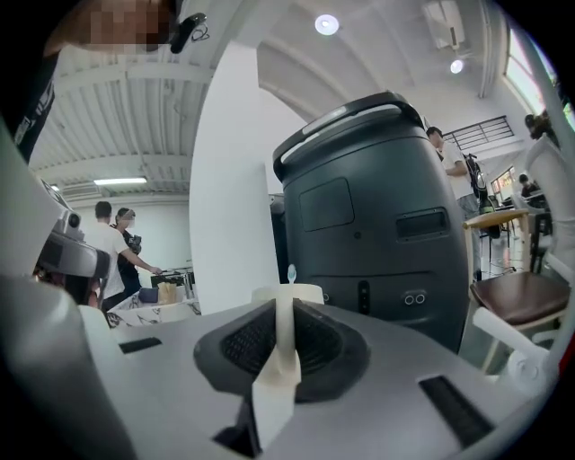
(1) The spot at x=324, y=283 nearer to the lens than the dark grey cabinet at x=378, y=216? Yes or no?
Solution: No
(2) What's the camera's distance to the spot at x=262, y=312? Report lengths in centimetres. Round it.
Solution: About 9 cm from the camera.
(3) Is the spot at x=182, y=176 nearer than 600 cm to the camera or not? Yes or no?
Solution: Yes
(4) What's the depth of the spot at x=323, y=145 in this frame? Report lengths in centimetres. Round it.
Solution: Estimated at 34 cm.
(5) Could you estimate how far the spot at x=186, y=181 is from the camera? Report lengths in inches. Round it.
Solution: The depth is 108 in.
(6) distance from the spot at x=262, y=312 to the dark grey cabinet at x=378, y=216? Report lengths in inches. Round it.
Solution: They're about 12 in apart.
